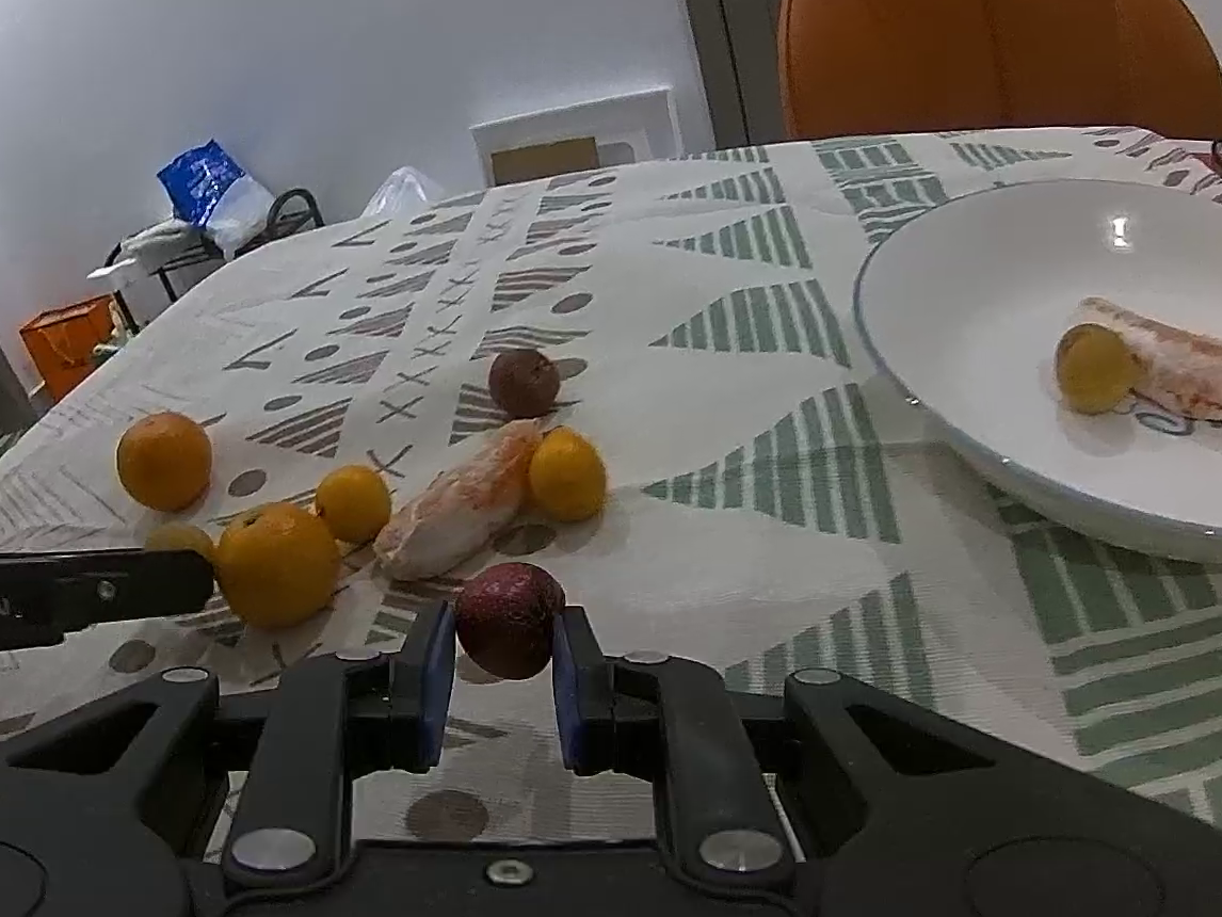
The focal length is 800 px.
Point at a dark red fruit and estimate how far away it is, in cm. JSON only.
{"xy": [505, 617], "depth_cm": 13.2}
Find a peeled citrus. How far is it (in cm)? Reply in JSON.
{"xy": [466, 513], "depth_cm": 23.2}
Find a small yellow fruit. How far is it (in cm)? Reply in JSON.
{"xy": [1097, 369], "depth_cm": 18.8}
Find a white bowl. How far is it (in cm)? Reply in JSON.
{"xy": [967, 282], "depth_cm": 24.6}
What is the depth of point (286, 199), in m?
1.856
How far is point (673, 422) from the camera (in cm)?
26.2
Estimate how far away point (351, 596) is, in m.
0.236
